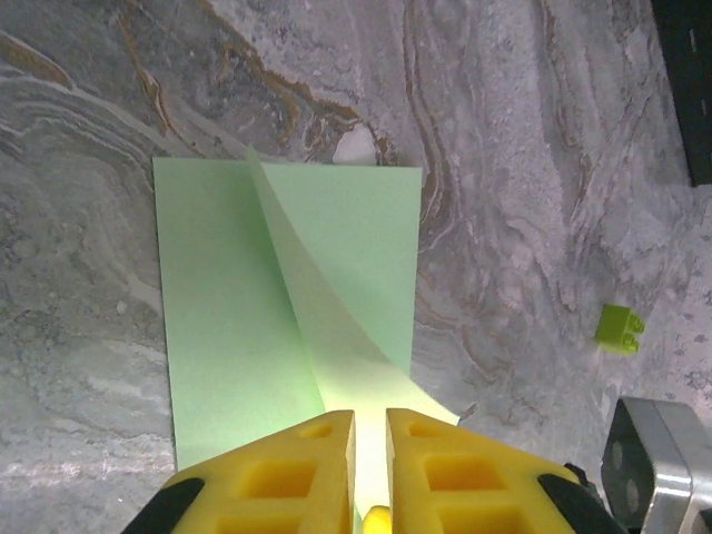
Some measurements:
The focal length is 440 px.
Looking through the camera, the point at (115, 219) is about eleven centimetres away.
The estimated distance from the point at (169, 437) to the point at (636, 413) is fifteen centimetres.
The point at (636, 413) is at a depth of fifteen centimetres.
